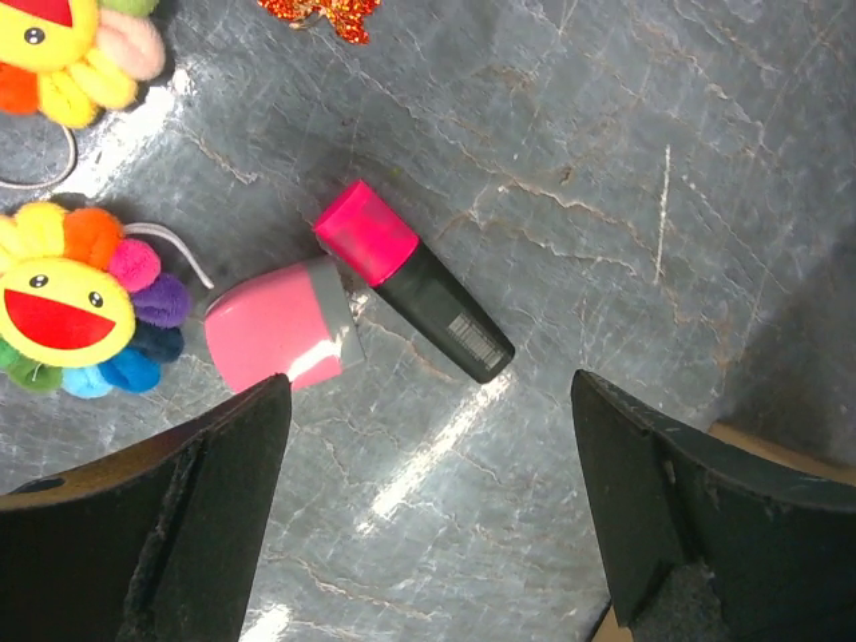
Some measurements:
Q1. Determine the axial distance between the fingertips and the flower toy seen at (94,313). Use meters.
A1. 0.029 m.

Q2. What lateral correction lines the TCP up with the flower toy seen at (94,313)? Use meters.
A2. I'd say 0.109 m to the left.

